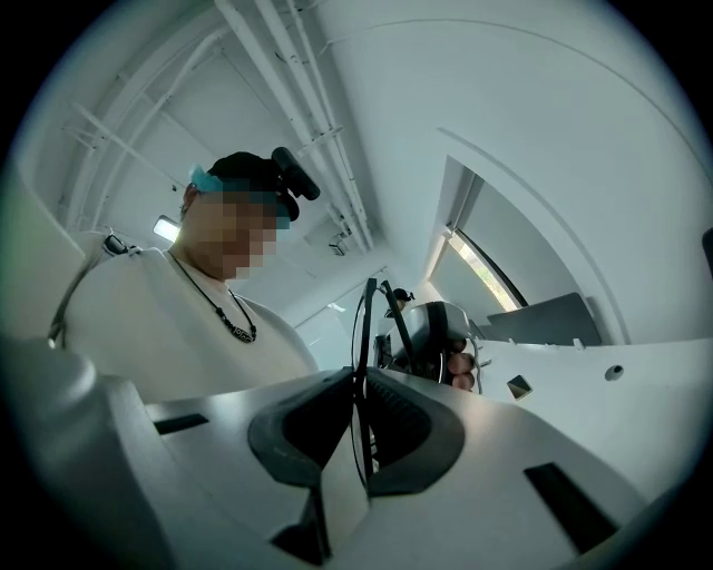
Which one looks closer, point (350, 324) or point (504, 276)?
point (504, 276)

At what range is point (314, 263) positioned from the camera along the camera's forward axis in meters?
2.918

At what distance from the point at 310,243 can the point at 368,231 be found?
44.50 inches

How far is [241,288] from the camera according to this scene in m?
2.934

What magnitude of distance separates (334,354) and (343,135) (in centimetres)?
287.7

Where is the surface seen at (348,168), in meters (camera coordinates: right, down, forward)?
(-0.120, -1.169, 1.480)

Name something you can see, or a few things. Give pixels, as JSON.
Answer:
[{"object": "glasses", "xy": [363, 317]}]

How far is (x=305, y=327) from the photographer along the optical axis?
280.1cm

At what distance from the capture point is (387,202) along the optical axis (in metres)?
1.776

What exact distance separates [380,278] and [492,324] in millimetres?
1861

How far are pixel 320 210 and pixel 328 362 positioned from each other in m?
2.415

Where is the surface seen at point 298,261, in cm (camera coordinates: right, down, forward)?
(-113.2, -44.0, 293.3)

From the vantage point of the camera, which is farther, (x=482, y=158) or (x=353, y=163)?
(x=353, y=163)

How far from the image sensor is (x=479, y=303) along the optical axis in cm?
148.8

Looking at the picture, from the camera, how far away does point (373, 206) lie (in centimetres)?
233.3

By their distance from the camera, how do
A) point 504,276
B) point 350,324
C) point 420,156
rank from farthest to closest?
point 350,324 → point 504,276 → point 420,156

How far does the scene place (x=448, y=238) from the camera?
139.2 centimetres

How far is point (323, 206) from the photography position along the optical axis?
7.836ft
